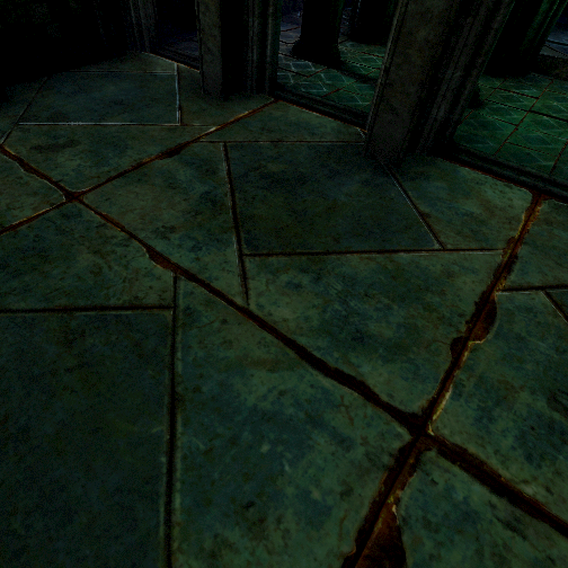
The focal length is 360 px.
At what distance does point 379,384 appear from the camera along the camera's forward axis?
284cm

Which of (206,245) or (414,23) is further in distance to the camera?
(414,23)

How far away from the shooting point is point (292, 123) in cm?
585

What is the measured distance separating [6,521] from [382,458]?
2.36 metres

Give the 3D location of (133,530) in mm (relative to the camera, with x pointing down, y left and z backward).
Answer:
(1448, 888, -2016)

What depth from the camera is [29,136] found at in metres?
4.93

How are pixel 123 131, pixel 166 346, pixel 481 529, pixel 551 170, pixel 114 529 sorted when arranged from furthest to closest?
pixel 551 170, pixel 123 131, pixel 166 346, pixel 481 529, pixel 114 529

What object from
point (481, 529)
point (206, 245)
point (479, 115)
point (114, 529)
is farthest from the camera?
point (479, 115)

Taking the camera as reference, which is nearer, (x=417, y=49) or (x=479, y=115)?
(x=417, y=49)

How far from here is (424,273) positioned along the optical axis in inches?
148

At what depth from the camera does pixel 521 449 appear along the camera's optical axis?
8.59 feet

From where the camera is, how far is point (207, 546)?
6.60 ft

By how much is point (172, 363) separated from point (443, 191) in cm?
401

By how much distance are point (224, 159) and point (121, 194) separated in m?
1.49

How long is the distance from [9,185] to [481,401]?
5385 mm

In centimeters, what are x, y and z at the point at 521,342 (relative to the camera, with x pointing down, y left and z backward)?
(51, -204, -327)

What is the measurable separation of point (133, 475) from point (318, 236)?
2831 millimetres

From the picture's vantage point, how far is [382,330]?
3.20m

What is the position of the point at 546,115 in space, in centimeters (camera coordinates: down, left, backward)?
(-315, -488, -725)

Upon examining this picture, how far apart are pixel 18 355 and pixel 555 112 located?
9.40 metres

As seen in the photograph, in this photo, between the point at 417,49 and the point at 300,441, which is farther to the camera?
the point at 417,49

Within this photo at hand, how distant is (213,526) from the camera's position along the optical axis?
208cm

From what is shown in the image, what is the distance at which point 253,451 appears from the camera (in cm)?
240
